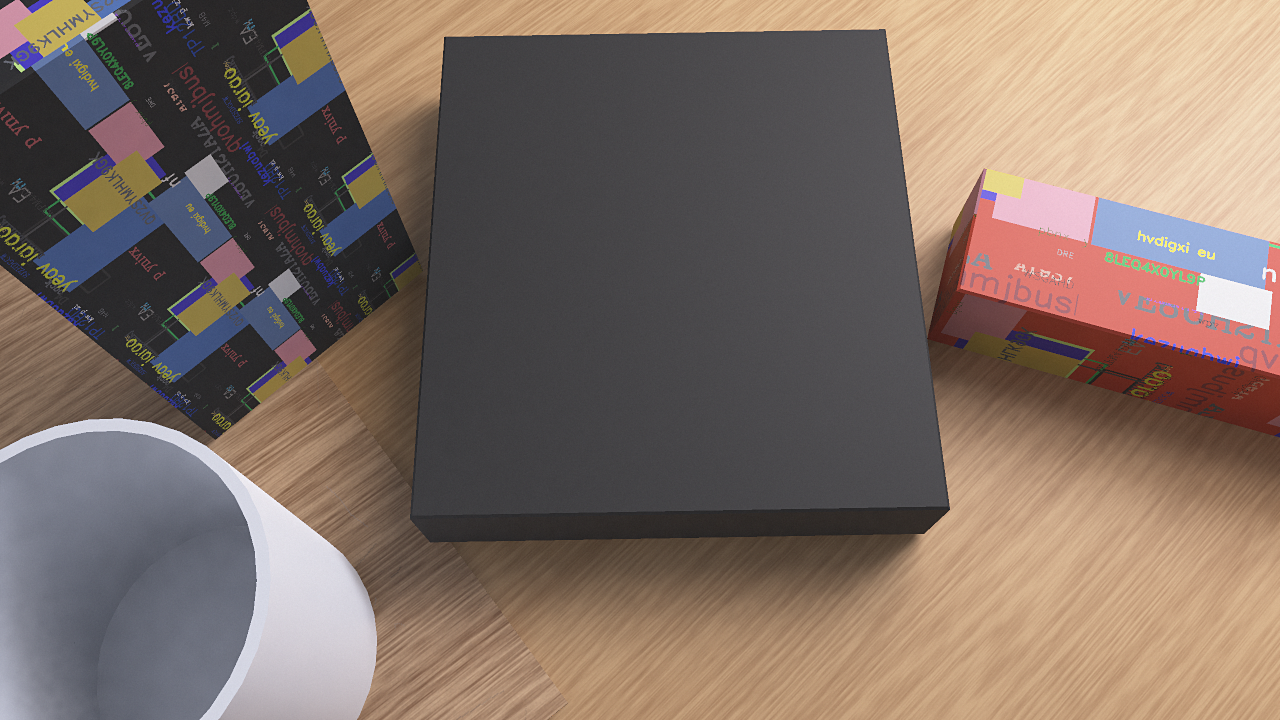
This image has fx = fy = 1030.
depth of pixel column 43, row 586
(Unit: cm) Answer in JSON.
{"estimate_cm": 27.4}

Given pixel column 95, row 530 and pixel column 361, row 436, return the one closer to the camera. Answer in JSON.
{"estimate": "pixel column 95, row 530"}

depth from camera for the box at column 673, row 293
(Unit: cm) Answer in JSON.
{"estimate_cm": 32.0}

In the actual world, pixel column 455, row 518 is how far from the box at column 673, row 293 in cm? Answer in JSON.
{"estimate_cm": 9.5}

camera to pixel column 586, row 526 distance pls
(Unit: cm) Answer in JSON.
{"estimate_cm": 30.5}

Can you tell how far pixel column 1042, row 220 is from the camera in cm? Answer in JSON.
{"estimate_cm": 32.3}

